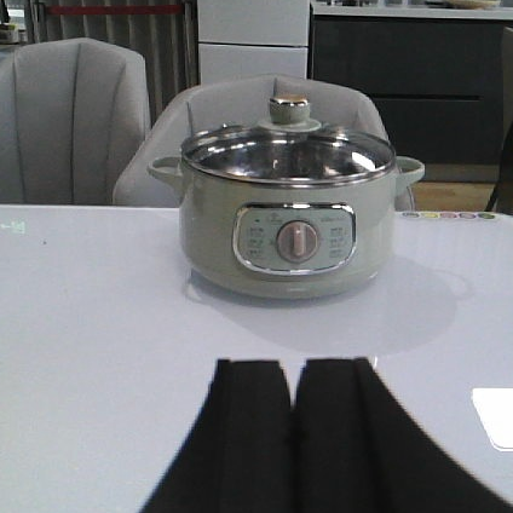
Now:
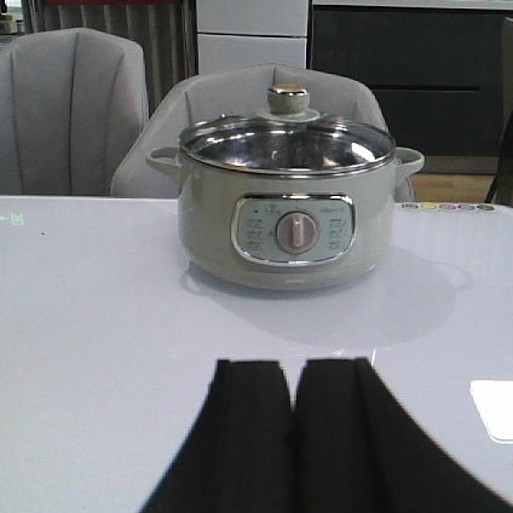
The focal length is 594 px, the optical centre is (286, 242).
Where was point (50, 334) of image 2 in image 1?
[51, 343]
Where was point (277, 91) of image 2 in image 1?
[278, 101]
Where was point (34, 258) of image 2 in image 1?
[36, 267]
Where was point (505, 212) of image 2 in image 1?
[506, 220]
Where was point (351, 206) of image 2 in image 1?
[352, 215]
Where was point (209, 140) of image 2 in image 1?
[211, 150]
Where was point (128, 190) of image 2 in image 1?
[130, 199]
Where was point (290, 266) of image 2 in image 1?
[292, 275]
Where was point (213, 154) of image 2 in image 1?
[214, 163]
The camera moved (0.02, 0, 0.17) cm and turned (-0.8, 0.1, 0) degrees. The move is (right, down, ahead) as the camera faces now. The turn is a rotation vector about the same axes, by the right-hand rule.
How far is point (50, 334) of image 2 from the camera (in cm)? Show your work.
In image 1: (51, 343)
Lens distortion: small
Without the rotation = (51, 343) rotated by (0.8, -0.1, 0) degrees = (50, 335)
Shift in y = 335 − 334 = 1 px, too small to triangulate
Depth by eye ≈ 55.4 cm
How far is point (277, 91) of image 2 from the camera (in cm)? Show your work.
In image 1: (278, 101)
Lens distortion: small
Without the rotation = (278, 101) rotated by (0.8, -0.1, 0) degrees = (277, 92)
Shift in y = 92 − 91 = 1 px, too small to triangulate
Depth by eye ≈ 63.4 cm
